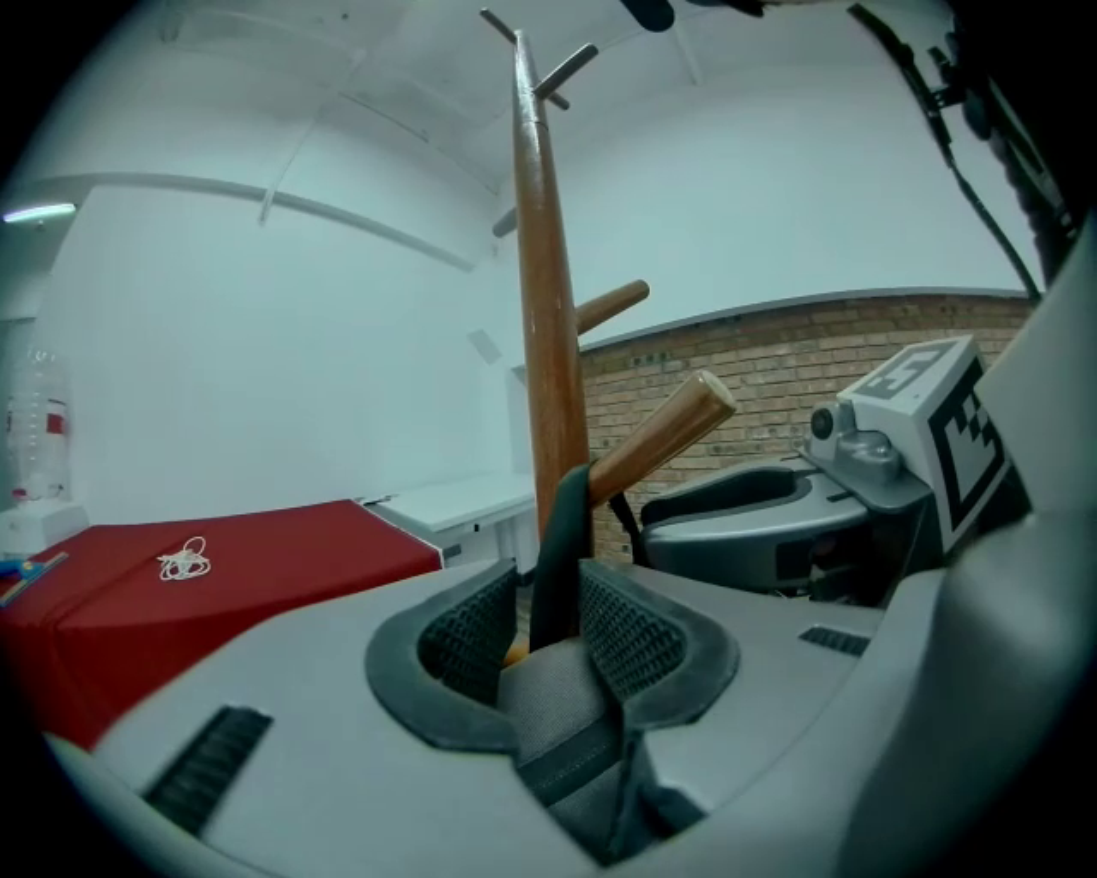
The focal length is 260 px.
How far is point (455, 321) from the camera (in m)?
1.40
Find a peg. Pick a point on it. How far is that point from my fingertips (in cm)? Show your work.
Where the fingertips would meet: pixel (567, 553), depth ~ 11.0 cm
Peg: pixel (660, 438), depth ~ 7.9 cm
Forward = object depth - fingertip depth = 7.9 - 11.0 = -3.1 cm
Right of the fingertips ~ 2.8 cm
Down from the fingertips ~ -5.2 cm
Total distance = sqrt(forward**2 + right**2 + down**2) = sqrt((-3.1)**2 + 2.8**2 + (-5.2)**2) = 6.7 cm
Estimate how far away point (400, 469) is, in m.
1.12
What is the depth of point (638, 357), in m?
1.25
